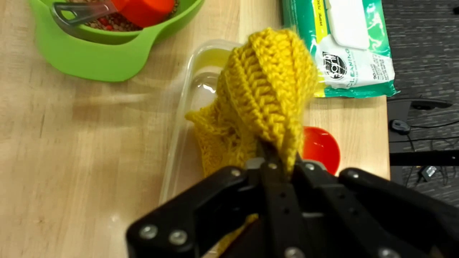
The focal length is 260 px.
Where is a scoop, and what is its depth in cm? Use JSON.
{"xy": [145, 13], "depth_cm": 26.4}
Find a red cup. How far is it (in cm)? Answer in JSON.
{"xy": [321, 148], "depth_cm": 31.7}
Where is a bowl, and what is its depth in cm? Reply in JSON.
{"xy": [117, 49], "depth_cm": 22.2}
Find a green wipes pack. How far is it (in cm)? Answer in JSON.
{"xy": [340, 25], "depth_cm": 32.9}
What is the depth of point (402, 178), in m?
1.436
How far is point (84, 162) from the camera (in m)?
0.282
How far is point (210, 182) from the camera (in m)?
0.112
